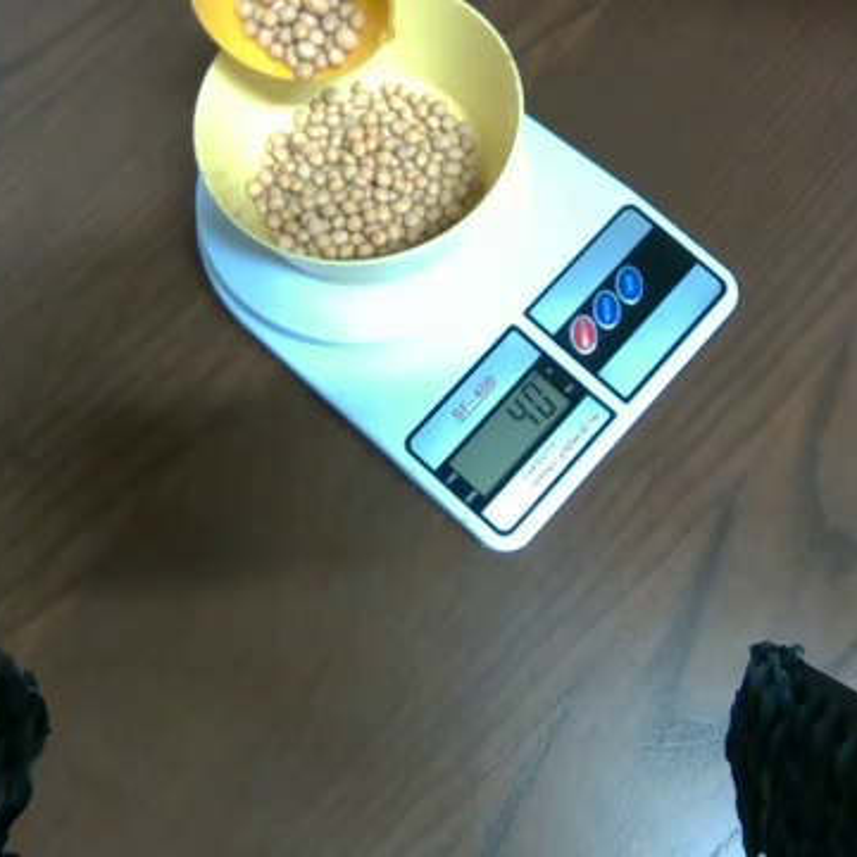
lateral move to align with the pale yellow bowl at (446, 55)	22 mm right
the white scale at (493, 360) distance from fingertips	230 mm
the pale yellow bowl at (446, 55) up/down offset (gripper frame)	71 mm up
